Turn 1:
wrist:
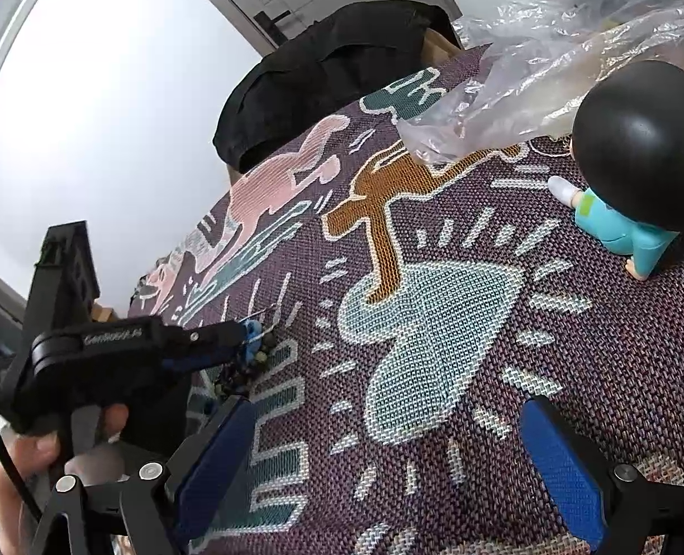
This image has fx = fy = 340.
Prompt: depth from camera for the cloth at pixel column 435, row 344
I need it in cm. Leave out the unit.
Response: 16.0

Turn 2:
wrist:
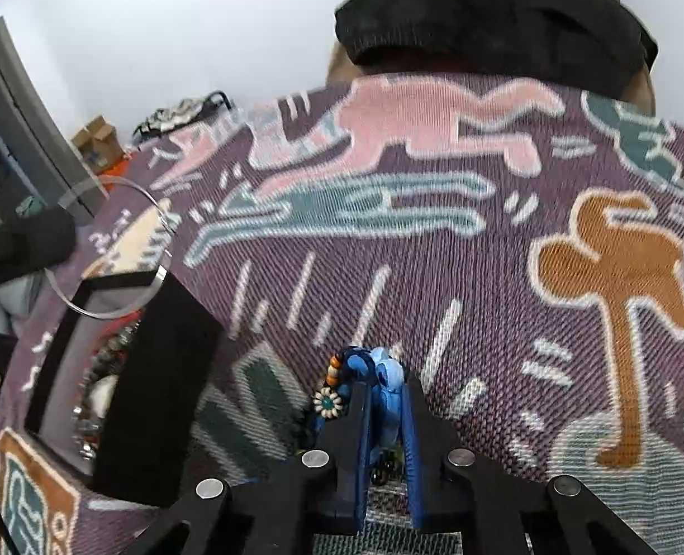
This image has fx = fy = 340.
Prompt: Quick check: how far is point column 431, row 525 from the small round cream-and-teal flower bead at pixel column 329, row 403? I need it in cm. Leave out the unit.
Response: 6.7

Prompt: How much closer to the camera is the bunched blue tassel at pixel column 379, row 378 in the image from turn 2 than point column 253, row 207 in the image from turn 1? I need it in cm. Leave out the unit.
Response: 33.6

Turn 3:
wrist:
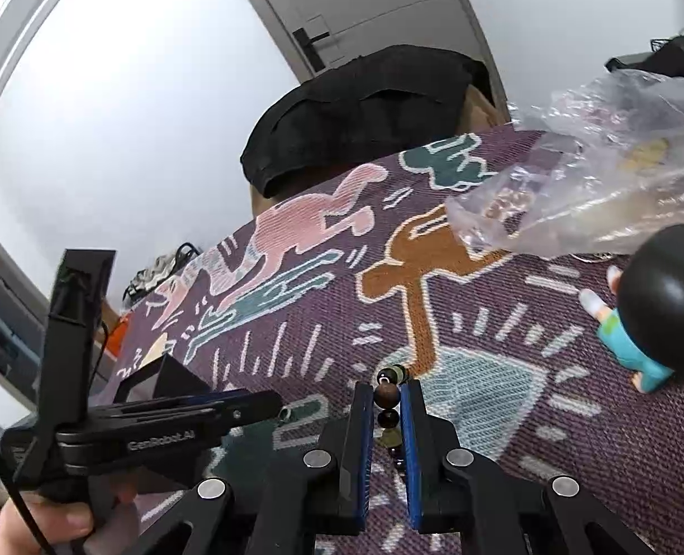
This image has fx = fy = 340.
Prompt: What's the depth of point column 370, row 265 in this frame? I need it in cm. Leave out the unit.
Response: 32.6

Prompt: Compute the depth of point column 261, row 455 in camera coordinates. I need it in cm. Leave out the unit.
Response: 22.7

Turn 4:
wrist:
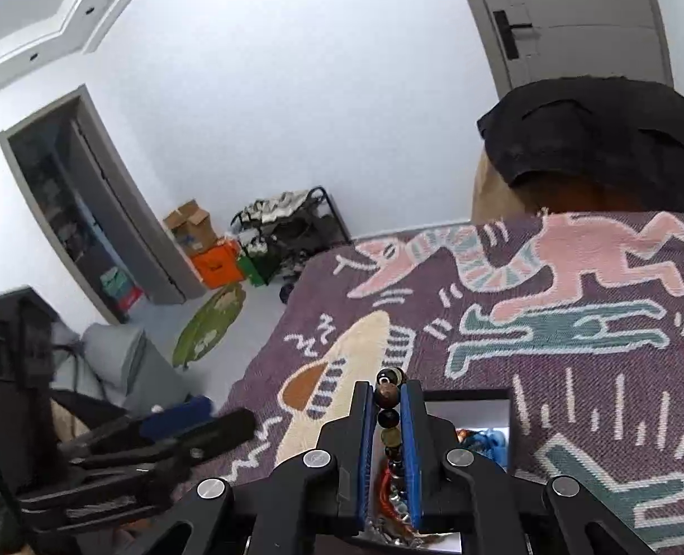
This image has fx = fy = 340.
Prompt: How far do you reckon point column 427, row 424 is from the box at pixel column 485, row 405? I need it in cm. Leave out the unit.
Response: 15.5

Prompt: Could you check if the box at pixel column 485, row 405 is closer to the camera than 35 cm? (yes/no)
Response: yes

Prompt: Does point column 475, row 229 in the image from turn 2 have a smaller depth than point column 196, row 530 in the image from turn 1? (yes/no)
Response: no

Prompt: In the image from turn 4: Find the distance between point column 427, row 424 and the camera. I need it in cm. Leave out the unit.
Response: 8.8

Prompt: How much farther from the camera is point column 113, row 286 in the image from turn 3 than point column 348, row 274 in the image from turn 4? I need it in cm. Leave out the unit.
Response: 161.8

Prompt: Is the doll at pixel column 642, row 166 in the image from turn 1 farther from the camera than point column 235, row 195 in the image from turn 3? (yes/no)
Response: no

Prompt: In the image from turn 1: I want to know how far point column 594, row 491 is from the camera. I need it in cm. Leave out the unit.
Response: 5.1

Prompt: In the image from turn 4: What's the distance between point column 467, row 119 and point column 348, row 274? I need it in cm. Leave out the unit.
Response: 128.0

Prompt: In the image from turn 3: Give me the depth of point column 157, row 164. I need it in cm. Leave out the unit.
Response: 163.3

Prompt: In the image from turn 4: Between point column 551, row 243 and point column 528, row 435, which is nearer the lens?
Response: point column 528, row 435

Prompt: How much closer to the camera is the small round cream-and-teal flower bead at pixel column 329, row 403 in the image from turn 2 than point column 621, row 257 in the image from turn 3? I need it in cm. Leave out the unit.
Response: 6.0

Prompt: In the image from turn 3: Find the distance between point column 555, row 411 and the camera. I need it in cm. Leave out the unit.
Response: 14.7

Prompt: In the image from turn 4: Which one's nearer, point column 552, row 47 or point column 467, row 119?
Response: point column 552, row 47

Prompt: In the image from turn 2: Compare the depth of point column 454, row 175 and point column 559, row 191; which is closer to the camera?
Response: point column 559, row 191

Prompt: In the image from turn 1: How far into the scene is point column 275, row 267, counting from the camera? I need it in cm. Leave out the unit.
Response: 31.8

